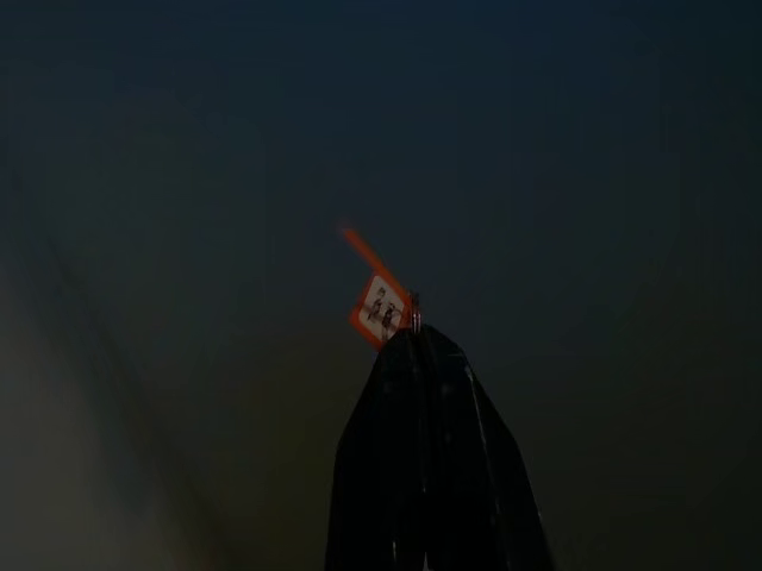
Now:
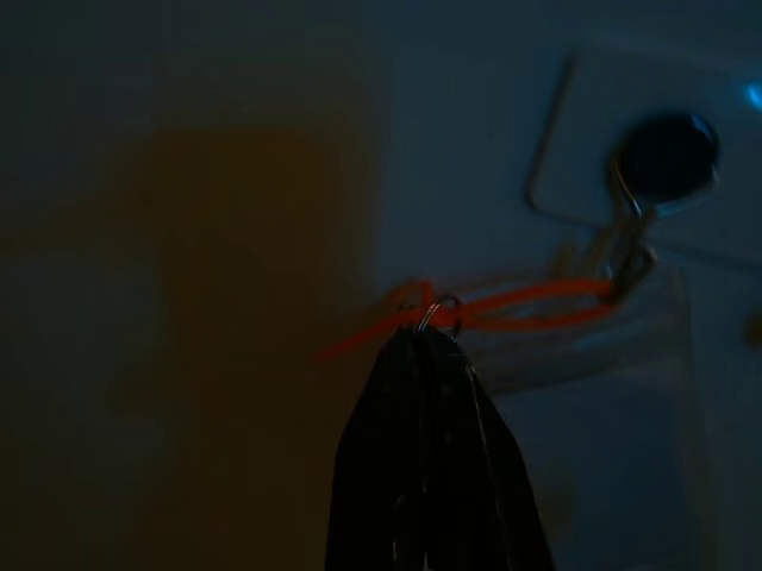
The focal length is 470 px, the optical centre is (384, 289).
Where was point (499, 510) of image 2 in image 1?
on the gripper
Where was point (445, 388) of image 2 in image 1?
on the gripper
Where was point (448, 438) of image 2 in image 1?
on the gripper
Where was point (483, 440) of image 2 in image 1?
on the gripper
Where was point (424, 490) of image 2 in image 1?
on the gripper
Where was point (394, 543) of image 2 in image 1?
on the gripper
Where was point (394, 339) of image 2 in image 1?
on the gripper
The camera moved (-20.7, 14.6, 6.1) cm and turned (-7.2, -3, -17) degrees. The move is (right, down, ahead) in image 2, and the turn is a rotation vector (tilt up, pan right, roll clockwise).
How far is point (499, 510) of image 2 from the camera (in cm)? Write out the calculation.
In image 1: it moves with the camera, so can't triangulate
Depth by eye ≈ 6.4 cm
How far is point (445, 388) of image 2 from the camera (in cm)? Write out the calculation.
In image 1: it moves with the camera, so can't triangulate
Depth by eye ≈ 7.9 cm
